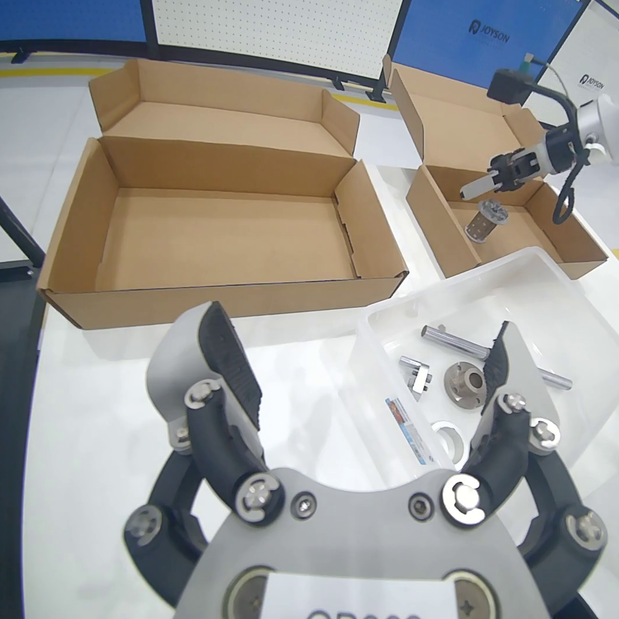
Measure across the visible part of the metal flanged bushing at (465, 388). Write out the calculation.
Real size ~ 5.5 cm
Endpoints: (459, 362), (471, 409)
Size in pixels = sqrt((471 - 459)**2 + (409 - 362)**2) = 49 px
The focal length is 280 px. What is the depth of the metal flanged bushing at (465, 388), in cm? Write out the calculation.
Distance = focal length * real size / size in pixels = 280 * 5.5 / 49 = 31.4 cm
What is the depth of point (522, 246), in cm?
53.4
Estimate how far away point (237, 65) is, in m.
1.54
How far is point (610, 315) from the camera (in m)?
0.50
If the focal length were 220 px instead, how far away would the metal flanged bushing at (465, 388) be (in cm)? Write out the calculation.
Distance = focal length * real size / size in pixels = 220 * 5.5 / 49 = 24.7 cm
